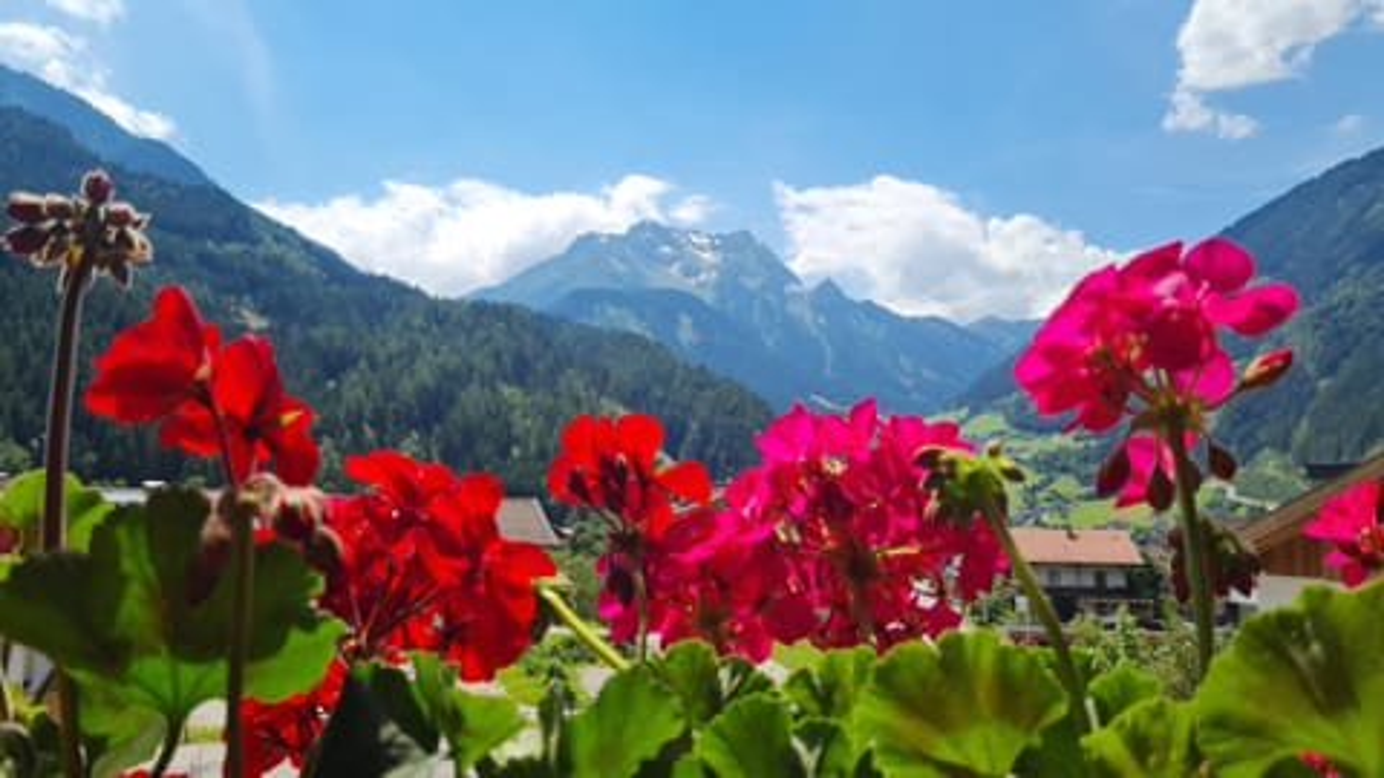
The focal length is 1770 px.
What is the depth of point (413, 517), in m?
0.81
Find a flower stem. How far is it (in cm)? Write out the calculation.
Location: (1192, 548)
Edges: (1174, 419), (1203, 675)
Apparent size = sqrt((1203 - 1174)^2 + (675 - 419)^2) = 258 px
Physical size ≈ 11.8 cm
Distance = focal length * physical size / apparent size = 1770 * 11.8 / 258 = 81.0 cm
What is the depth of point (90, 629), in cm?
80.4
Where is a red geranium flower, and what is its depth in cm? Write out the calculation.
Location: (431, 566)
Edges: (347, 459), (517, 658)
Apparent size = sqrt((517 - 347)^2 + (658 - 459)^2) = 262 px
Physical size ≈ 12.0 cm
Distance = focal length * physical size / apparent size = 1770 * 12.0 / 262 = 81.1 cm
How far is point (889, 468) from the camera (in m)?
0.83
